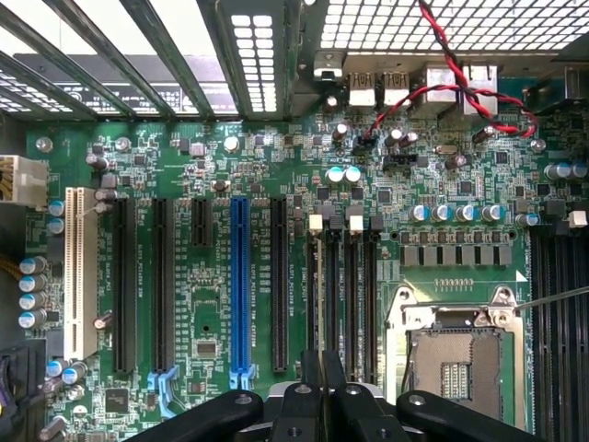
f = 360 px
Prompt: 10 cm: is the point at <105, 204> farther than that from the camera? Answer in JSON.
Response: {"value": true}

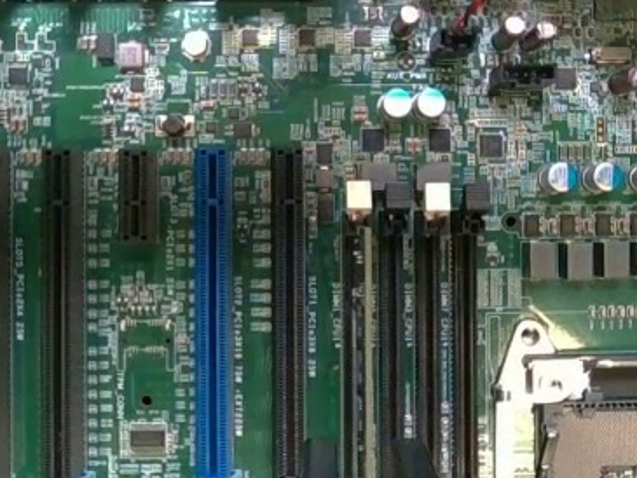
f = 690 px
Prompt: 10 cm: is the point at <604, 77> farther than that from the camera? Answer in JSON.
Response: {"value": true}

